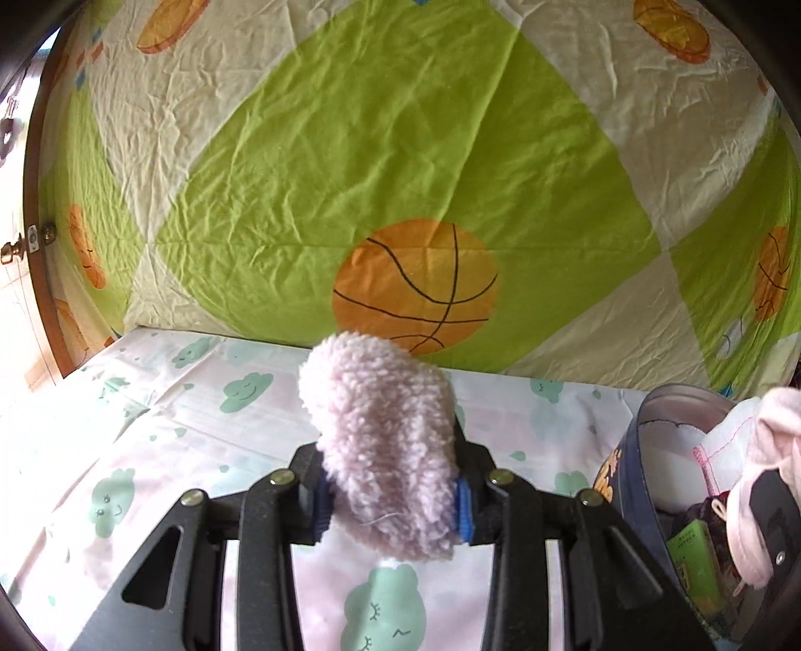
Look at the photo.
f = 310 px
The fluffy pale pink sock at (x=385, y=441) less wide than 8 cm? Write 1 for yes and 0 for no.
1
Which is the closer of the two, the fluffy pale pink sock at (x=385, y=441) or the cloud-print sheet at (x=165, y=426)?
the fluffy pale pink sock
